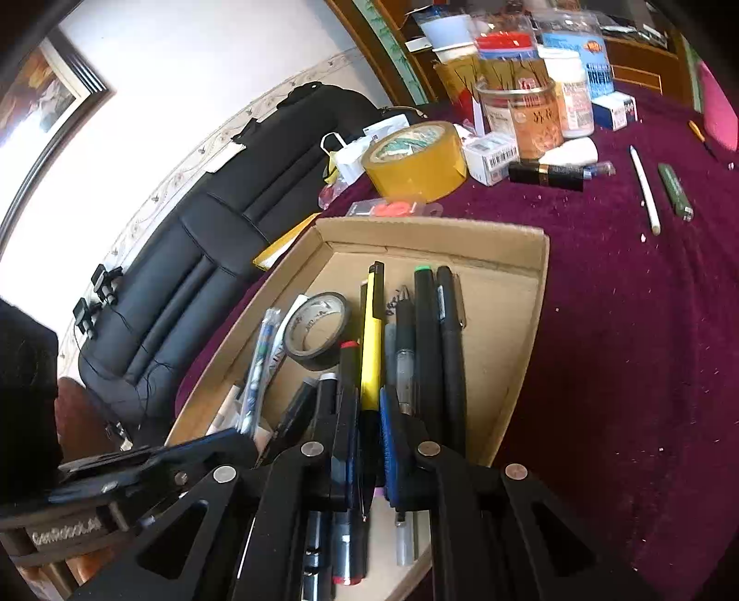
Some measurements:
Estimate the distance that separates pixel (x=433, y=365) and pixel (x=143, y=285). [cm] About 111.1 centimeters.
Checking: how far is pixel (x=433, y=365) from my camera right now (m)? About 0.148 meters.
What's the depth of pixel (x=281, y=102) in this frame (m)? About 1.038 meters.
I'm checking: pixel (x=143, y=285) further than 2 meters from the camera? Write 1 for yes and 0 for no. 0
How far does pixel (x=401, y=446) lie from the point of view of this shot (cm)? About 8.3 centimeters.
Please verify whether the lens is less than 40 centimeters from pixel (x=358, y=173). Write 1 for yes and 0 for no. 0
